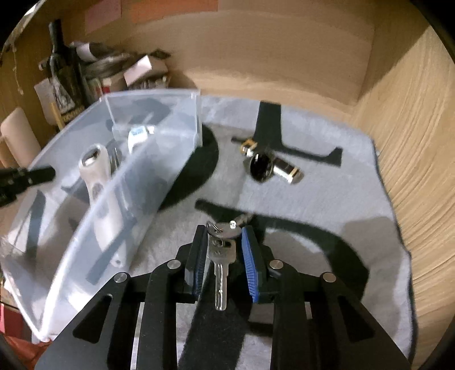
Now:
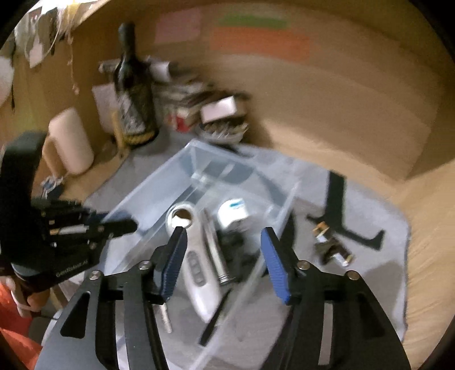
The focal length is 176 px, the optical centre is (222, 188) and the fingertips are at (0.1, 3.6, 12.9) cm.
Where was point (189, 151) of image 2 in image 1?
[104, 103]
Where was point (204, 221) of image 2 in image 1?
[113, 158]
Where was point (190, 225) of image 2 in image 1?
[95, 161]
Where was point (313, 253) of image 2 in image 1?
[243, 171]
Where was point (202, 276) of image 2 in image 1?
[104, 207]
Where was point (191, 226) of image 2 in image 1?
[96, 161]
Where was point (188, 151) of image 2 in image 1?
[102, 102]
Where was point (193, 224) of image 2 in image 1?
[98, 160]
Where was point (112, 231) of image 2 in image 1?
[31, 178]
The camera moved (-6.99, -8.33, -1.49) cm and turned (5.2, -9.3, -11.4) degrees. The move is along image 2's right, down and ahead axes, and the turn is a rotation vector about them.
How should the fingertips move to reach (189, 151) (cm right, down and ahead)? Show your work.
Same point in image 1: (104, 103)
Lens distortion: too large to triangulate
Depth ≈ 24.9 cm
Right of the camera = (x − centre x) × depth / focal length = (189 − 222) × 24.9 / 176 = -4.7 cm
Down from the camera = (y − centre y) × depth / focal length = (151 − 188) × 24.9 / 176 = -5.2 cm
Offset = (right, down, depth) − fingertips = (-4.7, -5.2, 24.9) − (0.1, 3.6, 12.9) = (-4.8, -8.8, 12.0) cm
Would closing now pinch that exact spot? no
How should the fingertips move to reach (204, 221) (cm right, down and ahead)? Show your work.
Same point in image 1: (113, 158)
Lens distortion: too large to triangulate
Depth ≈ 21.8 cm
Right of the camera = (x − centre x) × depth / focal length = (204 − 222) × 21.8 / 176 = -2.2 cm
Down from the camera = (y − centre y) × depth / focal length = (221 − 188) × 21.8 / 176 = 4.1 cm
Offset = (right, down, depth) − fingertips = (-2.2, 4.1, 21.8) − (0.1, 3.6, 12.9) = (-2.3, 0.5, 8.9) cm
Would closing now pinch that exact spot? no
